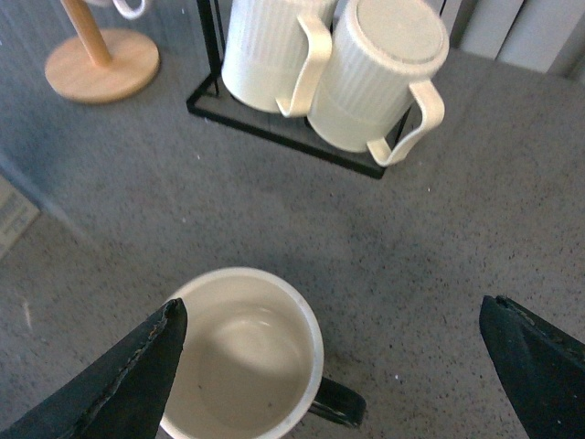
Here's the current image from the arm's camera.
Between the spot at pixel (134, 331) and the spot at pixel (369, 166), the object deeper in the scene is the spot at pixel (369, 166).
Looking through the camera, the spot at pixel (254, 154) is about 38.0 cm away.
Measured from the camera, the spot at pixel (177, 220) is 33.7 cm away.
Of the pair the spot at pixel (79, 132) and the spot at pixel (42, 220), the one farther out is the spot at pixel (79, 132).
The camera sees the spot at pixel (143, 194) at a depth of 35.2 cm.
